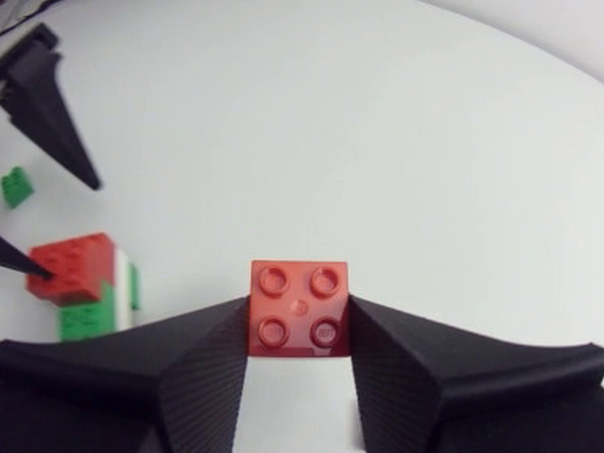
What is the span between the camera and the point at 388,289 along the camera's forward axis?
0.238 m

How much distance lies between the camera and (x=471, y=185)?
11.24 inches

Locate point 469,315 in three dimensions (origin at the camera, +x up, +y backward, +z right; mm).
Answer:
(-63, -225, 117)

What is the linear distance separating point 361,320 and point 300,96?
0.298 metres

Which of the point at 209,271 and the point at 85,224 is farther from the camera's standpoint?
the point at 85,224

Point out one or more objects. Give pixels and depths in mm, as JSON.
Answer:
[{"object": "single red brick", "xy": [298, 308], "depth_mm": 115}, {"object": "green brick", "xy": [16, 185], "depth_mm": 268}]

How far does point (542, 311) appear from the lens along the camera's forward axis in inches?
8.77

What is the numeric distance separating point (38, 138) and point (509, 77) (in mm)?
502

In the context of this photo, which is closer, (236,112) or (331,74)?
(236,112)

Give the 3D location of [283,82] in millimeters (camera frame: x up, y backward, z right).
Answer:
(154, -360, -20)

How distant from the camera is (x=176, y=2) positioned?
509 mm

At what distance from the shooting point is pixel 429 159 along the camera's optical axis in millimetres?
301

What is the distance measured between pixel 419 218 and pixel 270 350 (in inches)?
7.60

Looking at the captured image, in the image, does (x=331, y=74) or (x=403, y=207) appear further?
(x=331, y=74)

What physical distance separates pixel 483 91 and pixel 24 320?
1.705 feet

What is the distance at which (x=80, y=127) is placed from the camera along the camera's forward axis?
335 millimetres

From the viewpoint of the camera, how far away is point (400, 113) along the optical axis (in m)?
0.333

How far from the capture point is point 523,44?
0.444m
